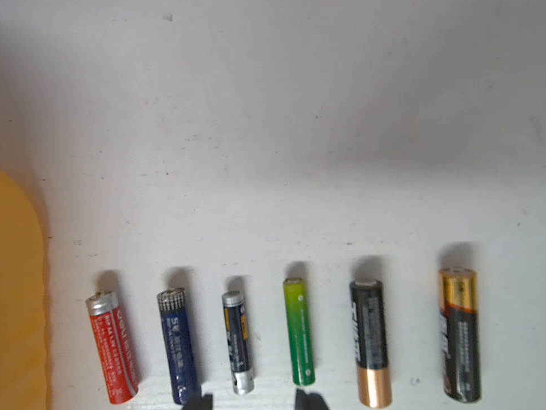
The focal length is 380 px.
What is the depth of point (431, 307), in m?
0.16
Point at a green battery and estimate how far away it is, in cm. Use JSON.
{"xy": [302, 363], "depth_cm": 16.4}
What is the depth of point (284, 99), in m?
0.17
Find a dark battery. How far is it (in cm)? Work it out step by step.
Position in the image: (459, 339)
Opposite edges: (456, 268), (462, 401)
Apparent span = √((462 - 456)² + (401 - 268)²) = 133 px
Physical span ≈ 5.0 cm
Distance = focal length · physical span / apparent span = 380 · 5.0 / 133 = 14.3 cm
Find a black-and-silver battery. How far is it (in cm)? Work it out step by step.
Position in the image: (235, 316)
Opposite edges: (232, 290), (244, 393)
Apparent span = √((244 - 232)² + (393 - 290)²) = 104 px
Physical span ≈ 4.3 cm
Distance = focal length · physical span / apparent span = 380 · 4.3 / 104 = 15.7 cm
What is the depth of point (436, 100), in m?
0.16
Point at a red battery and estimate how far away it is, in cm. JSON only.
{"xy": [108, 318], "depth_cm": 17.4}
